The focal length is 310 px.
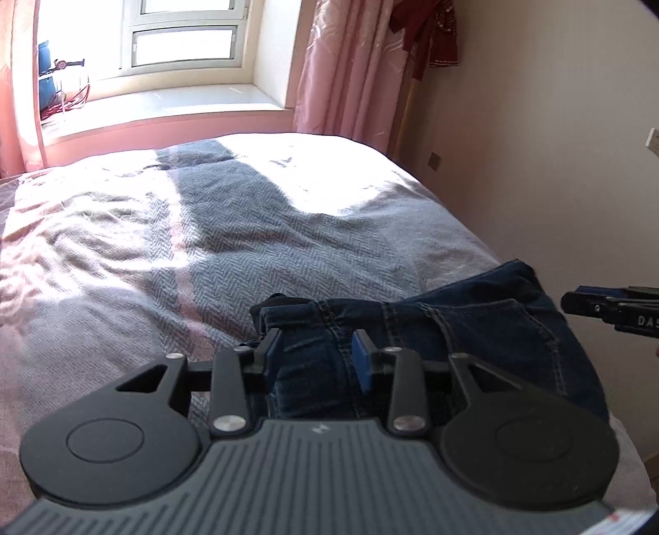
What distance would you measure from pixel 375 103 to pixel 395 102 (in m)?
0.101

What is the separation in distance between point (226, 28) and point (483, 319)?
2093mm

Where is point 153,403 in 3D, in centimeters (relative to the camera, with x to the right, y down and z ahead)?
(-4.1, 3.6, 6.1)

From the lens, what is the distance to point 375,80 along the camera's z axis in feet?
4.158

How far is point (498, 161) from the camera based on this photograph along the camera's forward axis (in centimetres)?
123.2

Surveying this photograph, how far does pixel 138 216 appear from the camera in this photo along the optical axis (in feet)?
1.510

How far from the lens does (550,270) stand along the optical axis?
1.100m

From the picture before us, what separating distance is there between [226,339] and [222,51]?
1974 mm

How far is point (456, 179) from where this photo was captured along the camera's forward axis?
4.950ft

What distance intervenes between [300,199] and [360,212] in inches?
4.31

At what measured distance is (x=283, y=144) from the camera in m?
0.727

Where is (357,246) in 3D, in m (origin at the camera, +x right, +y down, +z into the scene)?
(0.055, -0.020, 0.479)

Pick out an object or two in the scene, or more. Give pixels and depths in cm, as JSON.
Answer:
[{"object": "grey herringbone blanket", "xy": [247, 247], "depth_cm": 44.9}, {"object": "wall", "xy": [556, 165], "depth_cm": 95.2}]

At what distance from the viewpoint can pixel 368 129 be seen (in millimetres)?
1432

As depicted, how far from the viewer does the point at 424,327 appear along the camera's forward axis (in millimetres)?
221

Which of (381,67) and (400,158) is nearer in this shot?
(381,67)

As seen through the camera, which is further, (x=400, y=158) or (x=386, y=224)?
(x=400, y=158)

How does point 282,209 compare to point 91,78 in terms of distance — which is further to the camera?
point 91,78
